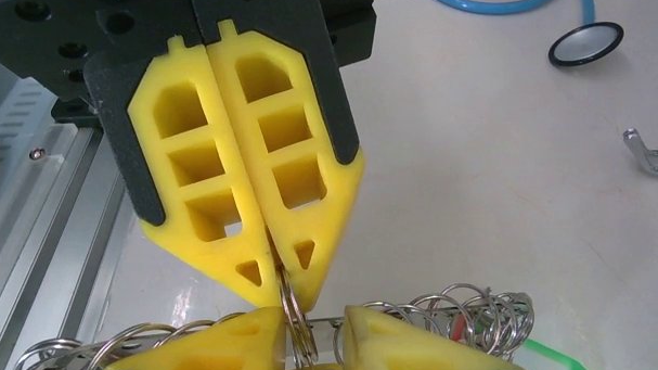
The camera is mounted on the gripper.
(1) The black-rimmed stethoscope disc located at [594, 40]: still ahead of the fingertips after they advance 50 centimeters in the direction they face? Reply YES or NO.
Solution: NO
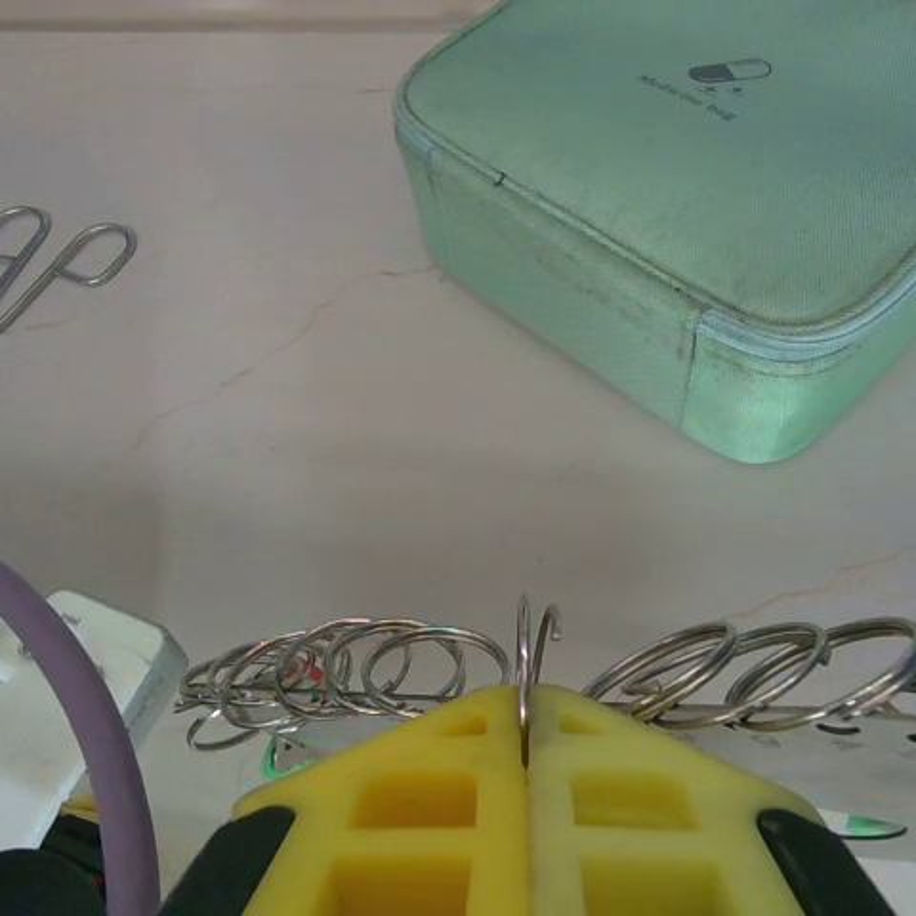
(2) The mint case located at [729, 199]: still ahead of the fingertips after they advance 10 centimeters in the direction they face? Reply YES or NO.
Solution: YES
